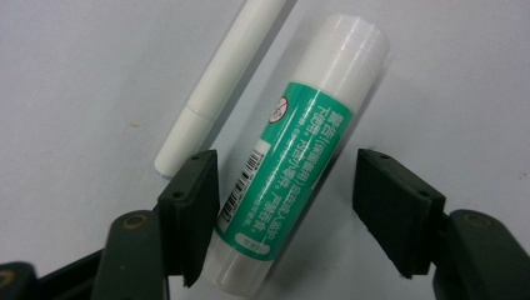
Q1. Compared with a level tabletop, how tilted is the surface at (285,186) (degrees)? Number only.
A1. 11

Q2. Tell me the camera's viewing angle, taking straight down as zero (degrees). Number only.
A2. 6

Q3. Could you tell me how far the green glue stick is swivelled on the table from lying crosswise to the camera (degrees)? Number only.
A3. 62

